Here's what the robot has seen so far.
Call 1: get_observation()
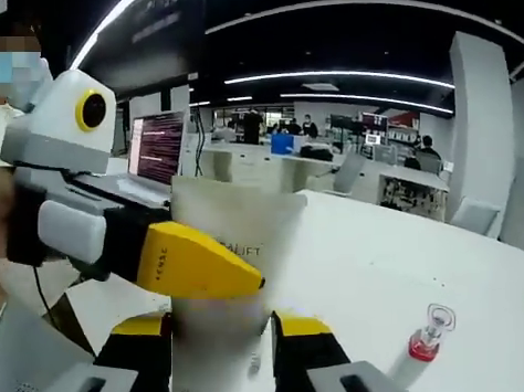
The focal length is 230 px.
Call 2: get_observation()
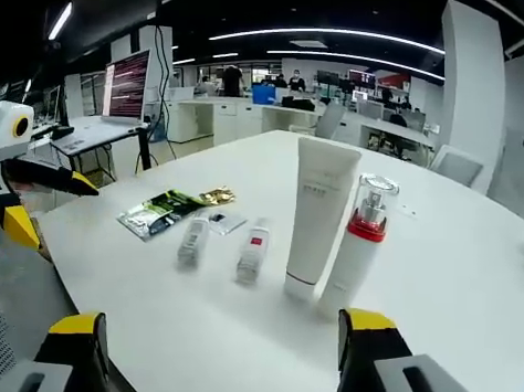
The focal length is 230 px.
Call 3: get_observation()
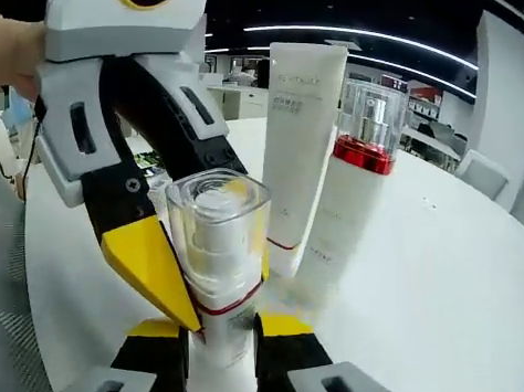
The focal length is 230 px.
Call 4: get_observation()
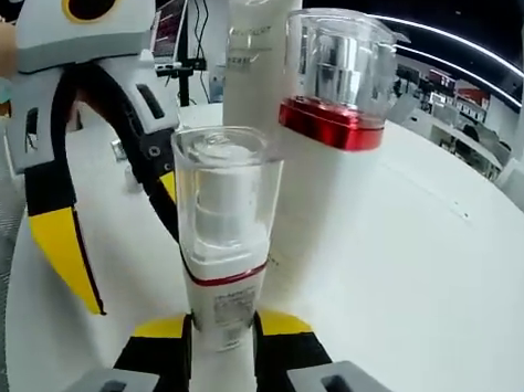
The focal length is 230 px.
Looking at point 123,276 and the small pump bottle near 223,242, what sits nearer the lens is the small pump bottle near 223,242.
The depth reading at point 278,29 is 9 cm.
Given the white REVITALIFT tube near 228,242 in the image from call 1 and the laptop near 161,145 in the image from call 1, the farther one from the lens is the laptop.
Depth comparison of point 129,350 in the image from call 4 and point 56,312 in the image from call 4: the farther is point 56,312 in the image from call 4.
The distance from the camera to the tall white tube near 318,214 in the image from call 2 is 22 cm.
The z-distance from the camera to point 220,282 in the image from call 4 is 7 cm.
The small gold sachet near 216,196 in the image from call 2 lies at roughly 51 cm from the camera.
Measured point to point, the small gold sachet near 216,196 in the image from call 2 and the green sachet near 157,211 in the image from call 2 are 13 cm apart.
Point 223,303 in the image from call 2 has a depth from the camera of 26 cm.
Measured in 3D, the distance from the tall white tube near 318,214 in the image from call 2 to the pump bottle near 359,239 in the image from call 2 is 5 cm.
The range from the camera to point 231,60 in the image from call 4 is 12 cm.
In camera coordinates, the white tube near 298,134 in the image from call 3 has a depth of 16 cm.
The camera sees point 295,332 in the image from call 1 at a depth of 8 cm.
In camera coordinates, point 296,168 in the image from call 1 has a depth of 319 cm.
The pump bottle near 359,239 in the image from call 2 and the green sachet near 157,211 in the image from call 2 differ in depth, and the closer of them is the pump bottle.
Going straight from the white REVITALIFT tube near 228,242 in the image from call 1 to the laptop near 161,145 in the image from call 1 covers 67 cm.
